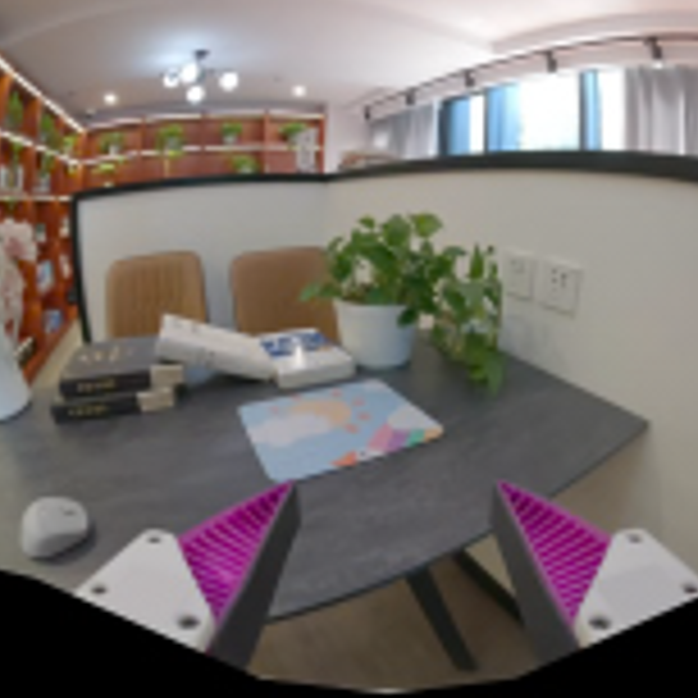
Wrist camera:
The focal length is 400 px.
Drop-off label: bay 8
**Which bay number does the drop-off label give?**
The drop-off label gives bay 8.

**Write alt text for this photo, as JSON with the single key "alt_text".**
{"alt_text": "A gripper with two magenta-ribbed jaws in front of a desk in an office, with shelves and a window behind."}

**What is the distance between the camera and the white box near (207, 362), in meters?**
0.645 metres

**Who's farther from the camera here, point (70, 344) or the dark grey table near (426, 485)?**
point (70, 344)

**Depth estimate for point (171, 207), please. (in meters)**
1.439 metres

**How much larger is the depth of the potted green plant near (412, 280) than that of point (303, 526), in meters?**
0.272 metres

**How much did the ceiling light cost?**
The photo can't show what the ceiling light cost.

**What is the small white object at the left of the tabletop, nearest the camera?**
A computer mouse

